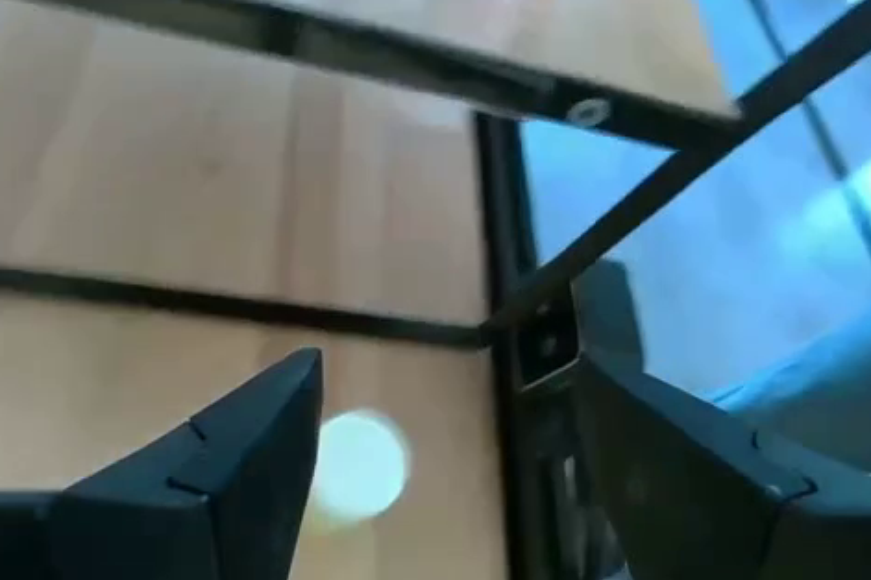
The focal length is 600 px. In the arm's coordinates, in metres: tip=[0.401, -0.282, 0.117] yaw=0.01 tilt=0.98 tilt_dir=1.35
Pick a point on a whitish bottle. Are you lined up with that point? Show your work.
Whitish bottle: at (350, 459)
Going straight down, the gripper lands at: (366, 470)
Gap right in the picture: about -0.005 m
Gap up in the picture: about 0.003 m
Picture right, in the arm's axes = (cos(yaw), sin(yaw)) = (cos(0.01), sin(0.01)) = (1.000, 0.010)
Picture up, in the arm's axes = (-sin(yaw), cos(yaw)) = (-0.010, 1.000)
Move = gap right * picture right + gap up * picture up = -0.005 * (1.000, 0.010) + 0.003 * (-0.010, 1.000) = (-0.005, 0.003) m
New position = tip + move = (0.401, -0.282) + (-0.005, 0.003) = (0.396, -0.279) m
Length of the move = sqrt((-0.005)^2 + 0.003^2) = 0.006 m
Lined up (within 0.02 m)? 0.006 < 0.02, so yes
